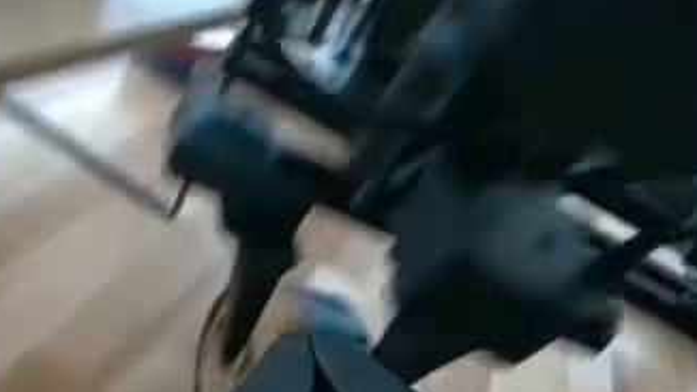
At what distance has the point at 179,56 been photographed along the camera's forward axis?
0.600 meters

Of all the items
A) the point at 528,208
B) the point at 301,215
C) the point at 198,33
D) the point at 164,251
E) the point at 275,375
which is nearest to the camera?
the point at 275,375

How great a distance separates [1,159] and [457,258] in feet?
1.066

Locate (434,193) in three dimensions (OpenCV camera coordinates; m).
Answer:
(0.025, 0.000, 0.216)

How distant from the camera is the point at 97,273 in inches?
14.42

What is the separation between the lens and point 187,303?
38.1 centimetres

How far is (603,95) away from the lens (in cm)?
15.6

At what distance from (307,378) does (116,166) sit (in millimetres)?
405

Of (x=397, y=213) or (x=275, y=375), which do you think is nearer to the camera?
(x=275, y=375)

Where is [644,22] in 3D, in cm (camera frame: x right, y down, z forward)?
(5.8, -3.4, 14.9)

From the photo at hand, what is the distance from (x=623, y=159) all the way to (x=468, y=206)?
0.159ft

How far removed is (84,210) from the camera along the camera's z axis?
15.91 inches

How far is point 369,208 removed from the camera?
23.6cm

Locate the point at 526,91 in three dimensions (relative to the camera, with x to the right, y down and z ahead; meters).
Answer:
(0.037, -0.022, 0.158)

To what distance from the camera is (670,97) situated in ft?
0.511

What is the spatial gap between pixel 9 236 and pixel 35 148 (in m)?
0.094

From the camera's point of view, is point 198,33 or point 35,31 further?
point 198,33

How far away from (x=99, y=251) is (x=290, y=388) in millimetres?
328

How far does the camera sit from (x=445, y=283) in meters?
0.193

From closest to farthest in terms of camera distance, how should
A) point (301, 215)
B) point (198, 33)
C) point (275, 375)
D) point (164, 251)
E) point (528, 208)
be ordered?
point (275, 375)
point (528, 208)
point (301, 215)
point (198, 33)
point (164, 251)

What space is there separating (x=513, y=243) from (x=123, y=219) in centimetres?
28.1

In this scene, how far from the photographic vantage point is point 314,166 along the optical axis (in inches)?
9.69
